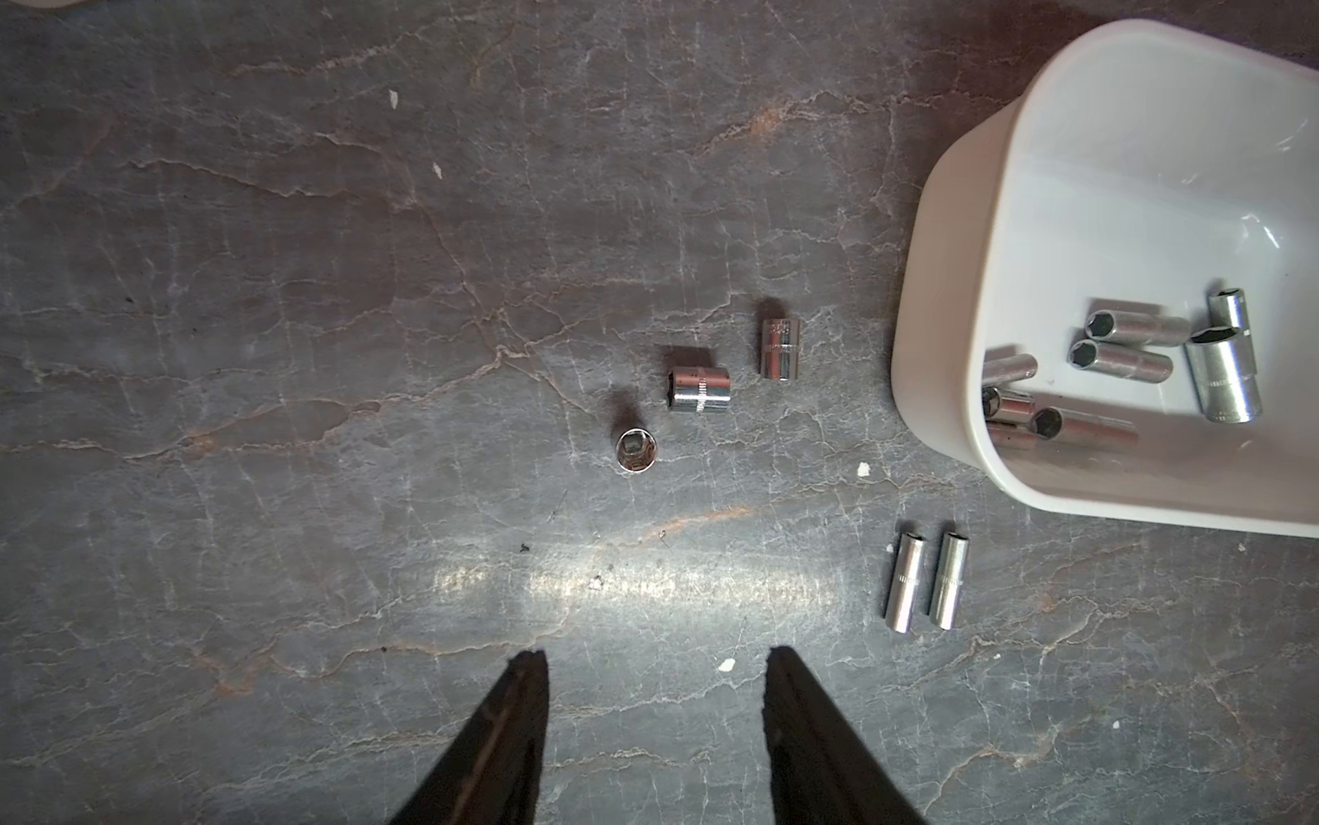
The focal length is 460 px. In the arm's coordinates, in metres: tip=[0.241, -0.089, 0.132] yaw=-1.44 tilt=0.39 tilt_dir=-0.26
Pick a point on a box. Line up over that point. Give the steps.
Box: pixel (936, 287)
Spot straight below the gripper: (613, 494)
Offset right in the picture ≈ 0.132 m
Offset up in the picture ≈ 0.086 m
Picture right, in the arm's axes = (cos(yaw), sin(yaw)) = (cos(-1.44), sin(-1.44)) = (0.130, -0.991)
Picture up, in the arm's axes = (-sin(yaw), cos(yaw)) = (0.991, 0.130)
Move = offset right × picture right + offset up × picture up = 0.132 × (0.130, -0.991) + 0.086 × (0.991, 0.130) = (0.102, -0.120) m
Target = tip + move = (0.241, -0.089) + (0.102, -0.120) = (0.343, -0.209) m
Length of the move = √(0.102² + (-0.120)²) = 0.157 m
Lined up before moving (within 0.02 m)? 0.157 ≥ 0.02, so no
